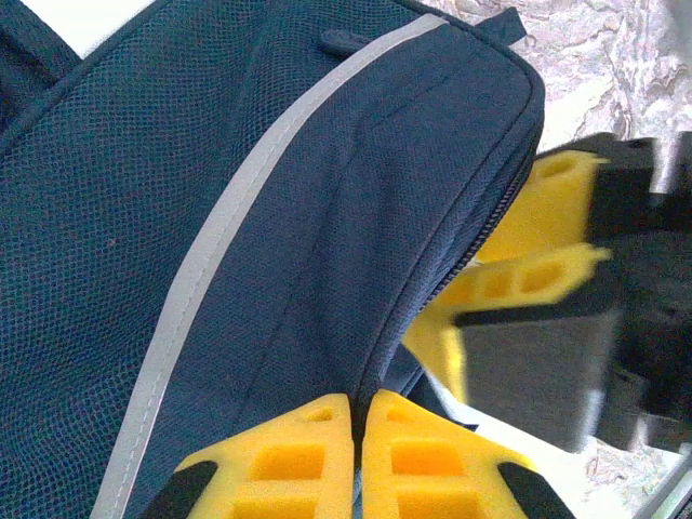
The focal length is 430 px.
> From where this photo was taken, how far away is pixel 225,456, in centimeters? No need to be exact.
Close to 6 centimeters.
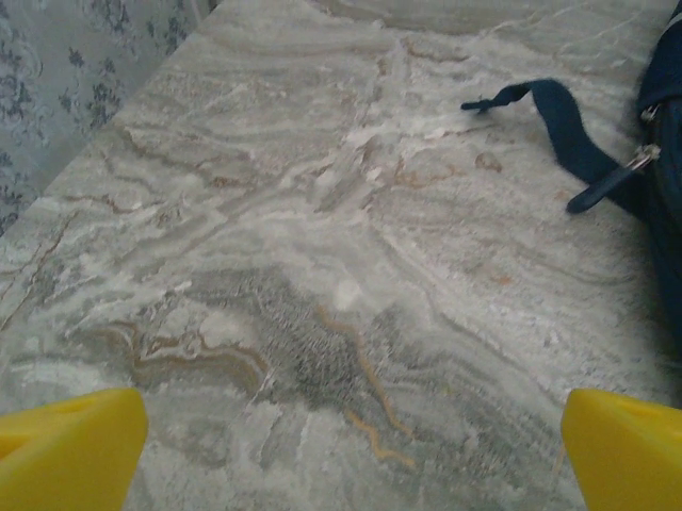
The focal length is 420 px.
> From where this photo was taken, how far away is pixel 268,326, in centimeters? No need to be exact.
Close to 17 centimeters.
